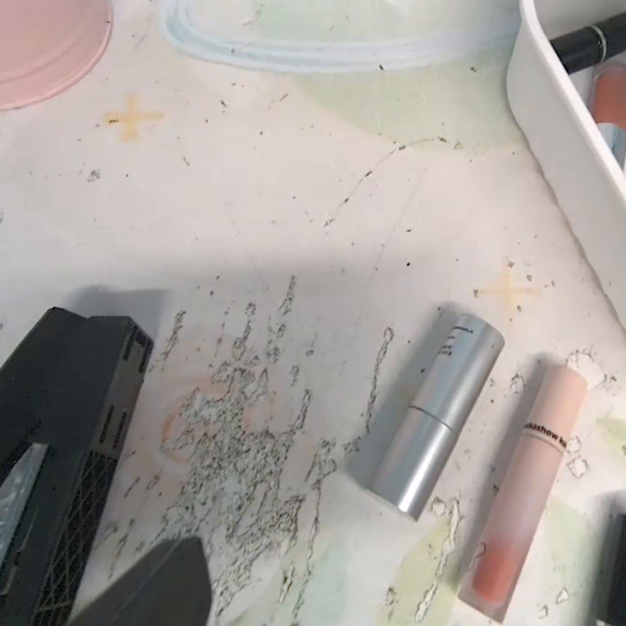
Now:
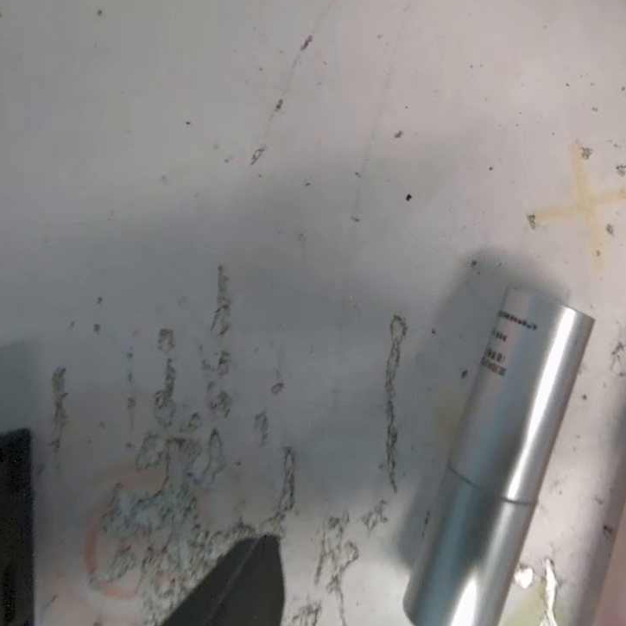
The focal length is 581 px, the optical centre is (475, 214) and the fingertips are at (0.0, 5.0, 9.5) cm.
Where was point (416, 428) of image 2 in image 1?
[387, 396]
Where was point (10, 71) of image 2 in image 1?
[204, 149]
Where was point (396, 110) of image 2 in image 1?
[410, 218]
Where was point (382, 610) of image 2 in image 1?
[344, 508]
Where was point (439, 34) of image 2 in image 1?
[440, 186]
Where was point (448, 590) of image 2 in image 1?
[400, 470]
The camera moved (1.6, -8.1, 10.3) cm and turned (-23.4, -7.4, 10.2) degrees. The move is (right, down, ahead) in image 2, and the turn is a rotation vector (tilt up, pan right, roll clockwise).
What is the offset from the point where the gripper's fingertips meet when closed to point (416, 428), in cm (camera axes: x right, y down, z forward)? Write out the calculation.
Same point in image 1: (387, 396)
Lens distortion: small
With the camera's turn undone = (387, 396) rotated by (23.4, 7.4, -10.2) degrees = (477, 159)
Shift in y = 159 - 428 = -269 px
Pixels from centre = 159 - 214 = -55 px
Depth = (focal length * move down - pixels from centre * move ahead) / shift = (581 * (-8.1) - (-55) * 10.3) / (-269) = (-4706.1 - (-566.5)) / (-269) = -4139.6 / (-269) = 15.4 cm
Right of the camera: about -1.6 cm
Down from the camera: about 5.3 cm
Offset = (right, down, depth) - fingertips = (-1.6, 5.3, 15.4) - (0.0, 5.0, 9.5) = (-1.6, 0.3, 5.9) cm
Would the fingertips close on that exact spot? no
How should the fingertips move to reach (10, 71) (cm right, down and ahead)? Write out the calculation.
Same point in image 1: (204, 149)
Lens distortion: small
With the camera's turn undone = (204, 149) rotated by (23.4, 7.4, -10.2) degrees = (235, -56)
Shift in x = 235 - 10 = 225 px
Pixels from centre = 235 - 475 = -240 px
Depth = (focal length * move right - pixels from centre * move ahead) / shift = (581 * 1.6 - (-240) * 10.3) / 225 = (929.6 - (-2472)) / 225 = 3401.6 / 225 = 15.1 cm
Right of the camera: about -12.1 cm
Down from the camera: about -3.5 cm
Offset = (right, down, depth) - fingertips = (-12.1, -3.5, 15.1) - (0.0, 5.0, 9.5) = (-12.1, -8.5, 5.6) cm
Would the fingertips close on that exact spot? no
